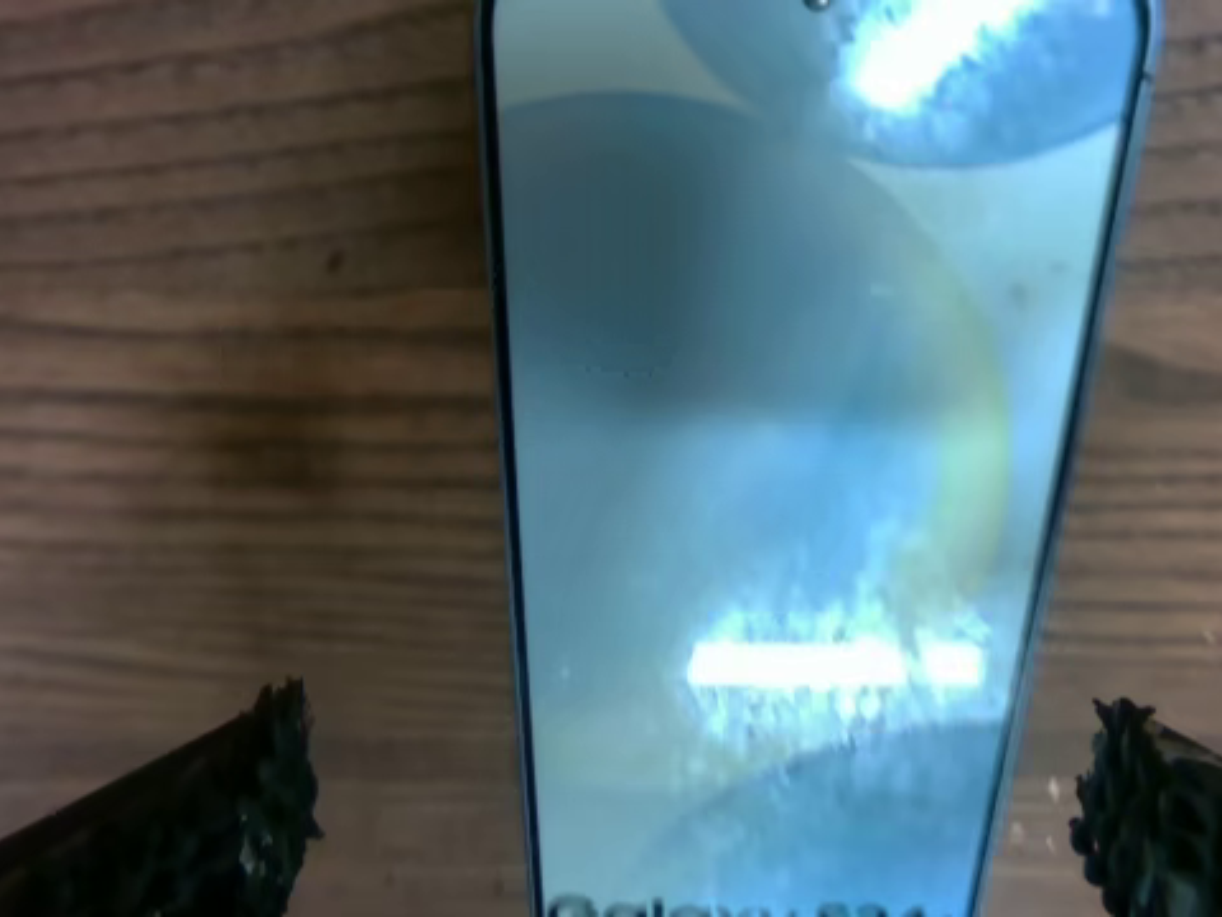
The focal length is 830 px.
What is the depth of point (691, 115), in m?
0.093
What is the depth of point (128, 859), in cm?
6.8
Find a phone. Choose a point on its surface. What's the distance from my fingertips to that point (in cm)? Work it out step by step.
Where the fingertips would meet: at (701, 753), depth: about 9.5 cm
Phone: at (813, 179), depth: about 9.6 cm
Ahead = object depth - fingertip depth = 9.6 - 9.5 = 0.1 cm
Right of the fingertips: about 1.3 cm
Down from the fingertips: about -6.6 cm
Total distance = sqrt(ahead^2 + right^2 + down^2) = sqrt(0.1^2 + 1.3^2 + (-6.6)^2) = 6.7 cm
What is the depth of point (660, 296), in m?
0.100
